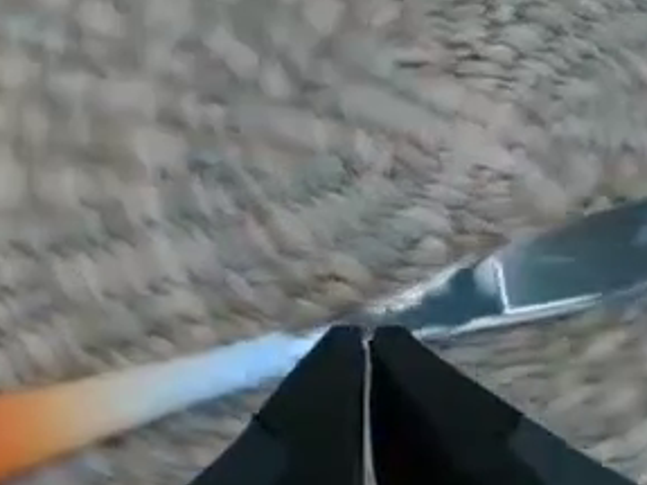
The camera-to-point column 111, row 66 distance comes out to 17 centimeters.
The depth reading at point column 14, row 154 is 17 centimeters.
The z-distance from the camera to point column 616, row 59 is 19 centimeters.
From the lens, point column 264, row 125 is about 17 centimeters away.
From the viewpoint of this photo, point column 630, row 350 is 17 centimeters away.
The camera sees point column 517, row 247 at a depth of 17 centimeters.
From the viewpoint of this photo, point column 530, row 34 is 19 centimeters away.
